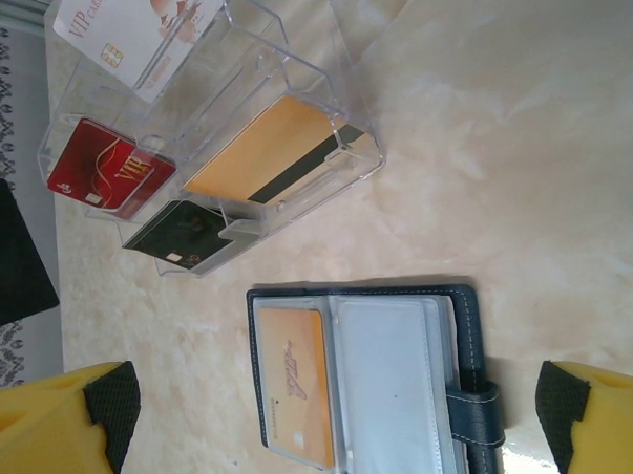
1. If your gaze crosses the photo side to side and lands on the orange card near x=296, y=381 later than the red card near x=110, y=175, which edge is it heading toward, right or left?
right
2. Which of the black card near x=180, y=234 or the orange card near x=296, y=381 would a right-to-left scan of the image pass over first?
the orange card
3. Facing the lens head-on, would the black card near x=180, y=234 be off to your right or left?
right
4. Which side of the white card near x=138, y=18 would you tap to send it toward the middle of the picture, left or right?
left
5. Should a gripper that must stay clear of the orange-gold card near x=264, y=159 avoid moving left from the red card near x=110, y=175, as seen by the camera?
no
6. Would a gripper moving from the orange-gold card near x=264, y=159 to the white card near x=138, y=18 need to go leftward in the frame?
yes
